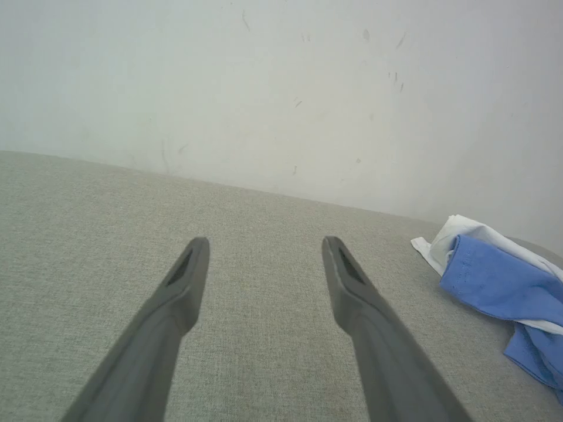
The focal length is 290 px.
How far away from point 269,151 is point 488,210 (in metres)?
0.554

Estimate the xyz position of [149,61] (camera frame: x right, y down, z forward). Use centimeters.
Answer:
(-22.3, -25.1, 46.8)

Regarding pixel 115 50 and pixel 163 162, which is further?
pixel 163 162

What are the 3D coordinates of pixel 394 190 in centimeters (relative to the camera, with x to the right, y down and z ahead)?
(25.0, -4.6, 64.5)

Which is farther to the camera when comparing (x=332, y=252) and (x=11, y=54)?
(x=11, y=54)

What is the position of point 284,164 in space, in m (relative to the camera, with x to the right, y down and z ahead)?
(0.004, -0.095, 0.591)

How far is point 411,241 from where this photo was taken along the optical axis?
392 millimetres

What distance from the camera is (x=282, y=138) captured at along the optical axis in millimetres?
561

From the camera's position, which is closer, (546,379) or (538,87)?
(546,379)

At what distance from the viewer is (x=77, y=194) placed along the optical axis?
32.1 cm

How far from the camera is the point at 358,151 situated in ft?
1.930

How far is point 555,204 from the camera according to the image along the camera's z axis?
0.711 m

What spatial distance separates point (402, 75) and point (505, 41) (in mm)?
191

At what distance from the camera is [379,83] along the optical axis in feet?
1.696

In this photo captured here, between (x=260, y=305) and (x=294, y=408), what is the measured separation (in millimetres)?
77

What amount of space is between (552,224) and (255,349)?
90.9 centimetres

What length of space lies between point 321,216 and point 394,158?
0.965 feet

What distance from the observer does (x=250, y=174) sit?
0.598 m

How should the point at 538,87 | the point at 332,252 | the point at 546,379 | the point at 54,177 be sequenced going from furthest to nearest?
the point at 538,87
the point at 54,177
the point at 546,379
the point at 332,252

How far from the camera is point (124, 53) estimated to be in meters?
0.457

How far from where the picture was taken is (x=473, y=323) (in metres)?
0.276

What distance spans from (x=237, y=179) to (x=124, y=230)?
1.109ft

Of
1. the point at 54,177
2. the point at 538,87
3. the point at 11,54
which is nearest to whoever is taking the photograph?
the point at 54,177
